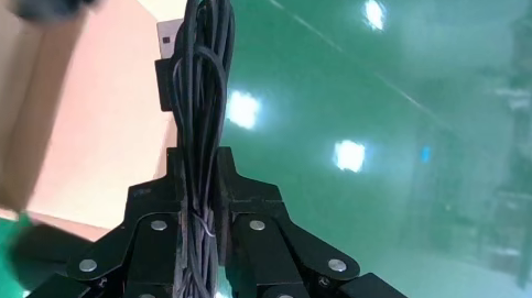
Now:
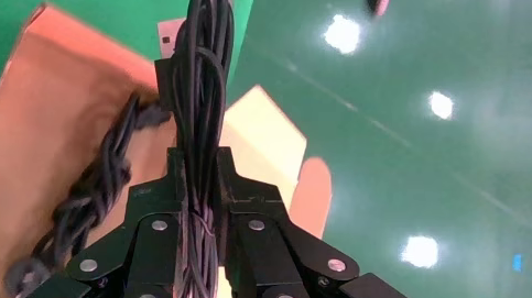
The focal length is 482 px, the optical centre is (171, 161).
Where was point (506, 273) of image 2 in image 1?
[422, 169]
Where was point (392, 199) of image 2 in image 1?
[315, 96]
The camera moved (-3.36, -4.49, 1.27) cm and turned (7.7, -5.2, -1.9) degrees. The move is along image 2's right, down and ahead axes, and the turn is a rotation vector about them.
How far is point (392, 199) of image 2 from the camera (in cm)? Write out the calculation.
In image 1: (315, 96)
Lens distortion: small
Corrected for the turn = (315, 96) rotated by (-7.7, 5.2, 1.9) degrees = (364, 166)
Shift in y = 166 − 199 = -33 px
Pixels from centre = 166 − 161 = 5 px
Depth = (focal length × move down − pixels from centre × move ahead) / shift = (482 × (-4.49) − 5 × 1.27) / (-33) = (-2164.18 − 6.35) / (-33) = -2170.53 / (-33) = 65.8 cm
